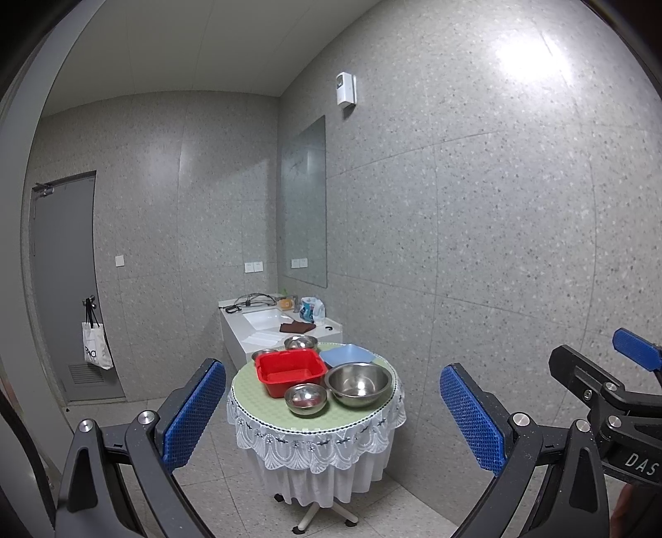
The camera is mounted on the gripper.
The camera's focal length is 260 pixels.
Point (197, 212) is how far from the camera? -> 6.9 ft
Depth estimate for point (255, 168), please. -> 7.5 ft
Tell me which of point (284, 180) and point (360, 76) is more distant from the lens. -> point (284, 180)
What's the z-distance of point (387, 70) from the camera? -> 2.9 ft
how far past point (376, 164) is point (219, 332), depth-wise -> 4.1 ft
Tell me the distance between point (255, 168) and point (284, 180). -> 1.4 ft
